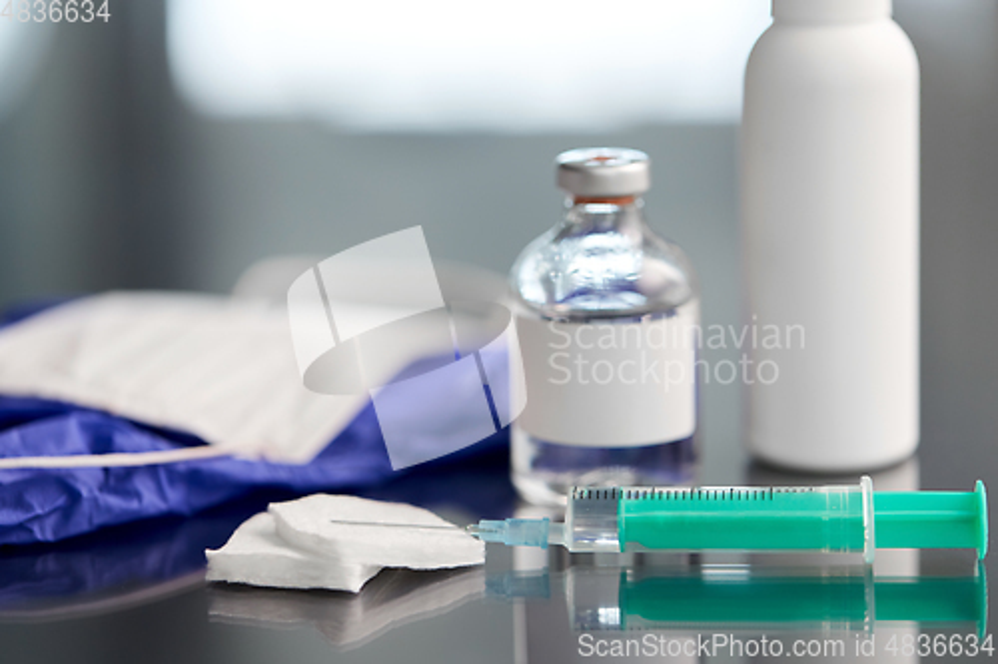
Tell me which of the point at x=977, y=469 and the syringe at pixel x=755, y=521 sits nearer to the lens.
the syringe at pixel x=755, y=521
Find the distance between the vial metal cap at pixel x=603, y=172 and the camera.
35.9 cm
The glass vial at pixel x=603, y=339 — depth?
36.1 cm
